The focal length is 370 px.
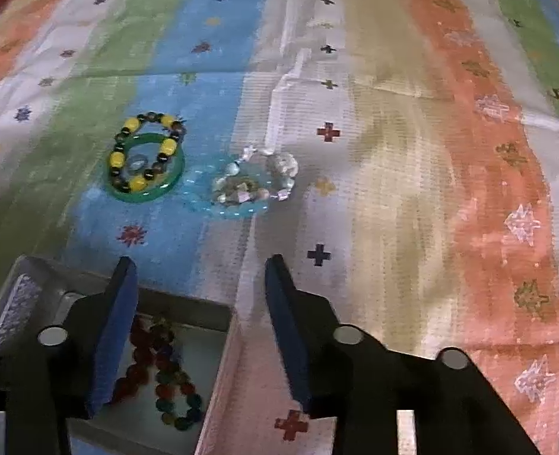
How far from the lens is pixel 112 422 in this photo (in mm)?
196

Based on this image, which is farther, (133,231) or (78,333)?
(133,231)

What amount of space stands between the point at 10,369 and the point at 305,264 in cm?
20.6

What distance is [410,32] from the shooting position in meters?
0.38

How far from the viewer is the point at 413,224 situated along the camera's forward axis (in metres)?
0.27

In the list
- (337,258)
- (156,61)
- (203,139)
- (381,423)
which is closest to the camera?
(381,423)

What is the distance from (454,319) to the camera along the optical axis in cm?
23.4

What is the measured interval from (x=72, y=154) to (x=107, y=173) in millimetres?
48

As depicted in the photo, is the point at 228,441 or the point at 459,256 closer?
the point at 228,441

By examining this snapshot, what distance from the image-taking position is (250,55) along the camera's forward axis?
35.0cm

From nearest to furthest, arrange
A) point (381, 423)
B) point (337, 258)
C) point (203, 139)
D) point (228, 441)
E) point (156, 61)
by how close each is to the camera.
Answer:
point (381, 423), point (228, 441), point (337, 258), point (203, 139), point (156, 61)

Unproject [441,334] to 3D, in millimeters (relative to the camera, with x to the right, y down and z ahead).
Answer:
(114, 75, 228)

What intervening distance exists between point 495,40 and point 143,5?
19.50 inches

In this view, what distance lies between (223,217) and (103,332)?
0.643 feet

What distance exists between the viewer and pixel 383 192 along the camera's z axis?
0.918 feet

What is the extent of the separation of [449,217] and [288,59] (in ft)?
0.72

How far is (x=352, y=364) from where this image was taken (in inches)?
3.02

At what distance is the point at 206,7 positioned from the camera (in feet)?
1.31

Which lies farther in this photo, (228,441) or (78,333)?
(228,441)

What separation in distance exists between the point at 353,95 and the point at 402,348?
22.3 centimetres

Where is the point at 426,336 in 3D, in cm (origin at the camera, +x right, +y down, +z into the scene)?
(10.2, 7.5, 22.7)

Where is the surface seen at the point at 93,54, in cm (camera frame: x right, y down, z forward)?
(-21.9, -20.6, 36.1)

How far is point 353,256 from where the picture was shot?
0.26 metres
